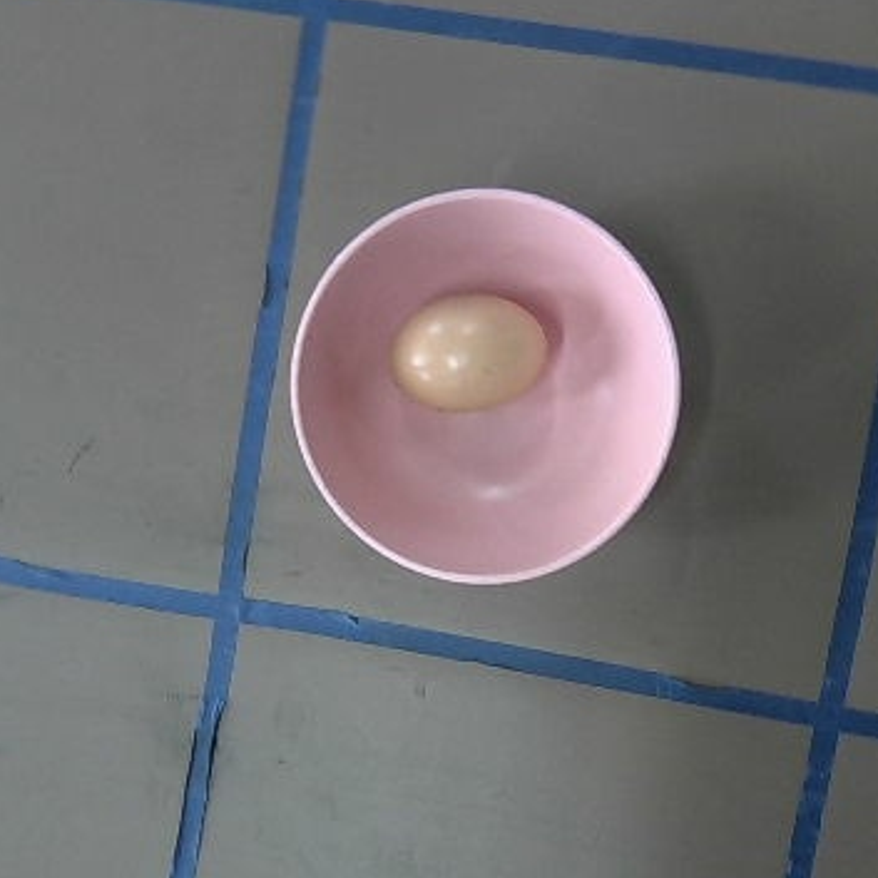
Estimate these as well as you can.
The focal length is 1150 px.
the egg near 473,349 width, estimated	56 millimetres
